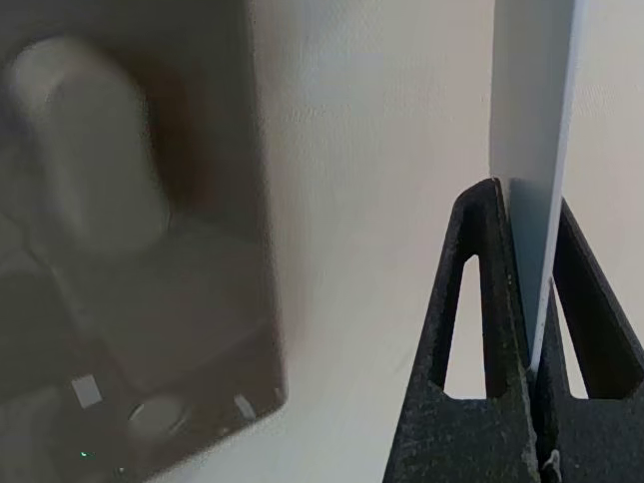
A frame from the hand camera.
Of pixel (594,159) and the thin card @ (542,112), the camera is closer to the thin card @ (542,112).
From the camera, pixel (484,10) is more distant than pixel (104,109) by 5.1 cm.
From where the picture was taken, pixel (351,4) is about 18.7 cm away.
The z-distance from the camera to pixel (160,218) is 18.6 cm.
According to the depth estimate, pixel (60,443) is 20.6 cm from the camera.
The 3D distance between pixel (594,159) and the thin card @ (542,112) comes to 21.6 cm.
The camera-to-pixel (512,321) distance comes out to 10.4 cm.
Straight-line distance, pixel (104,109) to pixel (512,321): 10.9 cm.
